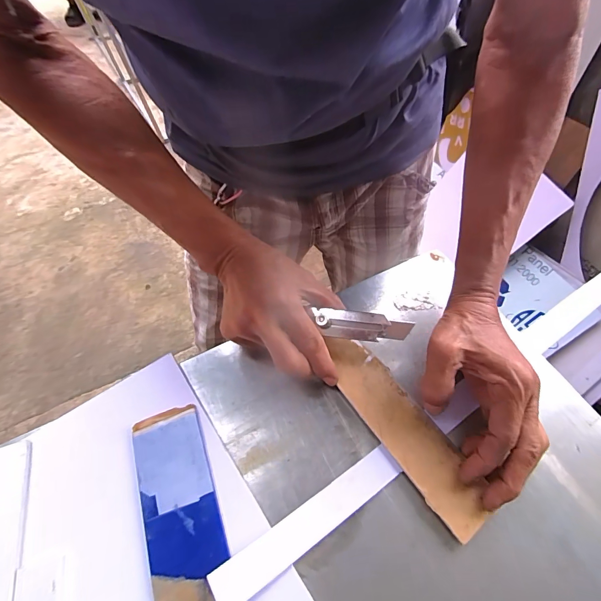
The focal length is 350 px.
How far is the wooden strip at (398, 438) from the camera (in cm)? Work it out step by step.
Edge pixels: (329, 337), (478, 530)
Physical size ≈ 20.9 cm
Size in pixels = √((478 − 329)² + (530 − 337)²) = 244 px
Distance = focal length × physical size / size in pixels = 350 × 20.9 / 244 = 30.0 cm
